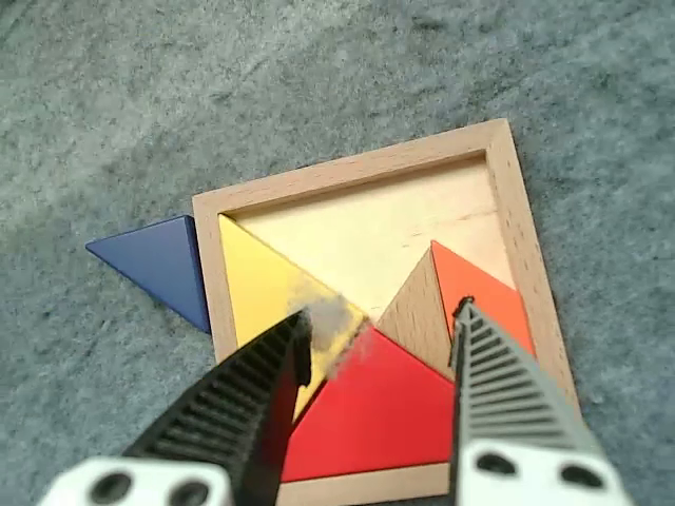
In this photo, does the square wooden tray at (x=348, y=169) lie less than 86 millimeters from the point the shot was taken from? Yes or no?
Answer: no
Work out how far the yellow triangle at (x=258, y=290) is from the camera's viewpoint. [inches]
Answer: I'd say 6.9 inches.
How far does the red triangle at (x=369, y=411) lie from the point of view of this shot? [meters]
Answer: I'd say 0.162 meters.
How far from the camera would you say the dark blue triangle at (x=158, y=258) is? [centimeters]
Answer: Its depth is about 18.8 centimeters.
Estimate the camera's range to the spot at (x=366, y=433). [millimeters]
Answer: The camera is 162 millimeters from the spot at (x=366, y=433).
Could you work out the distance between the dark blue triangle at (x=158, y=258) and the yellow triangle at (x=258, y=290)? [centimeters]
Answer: approx 4.5 centimeters
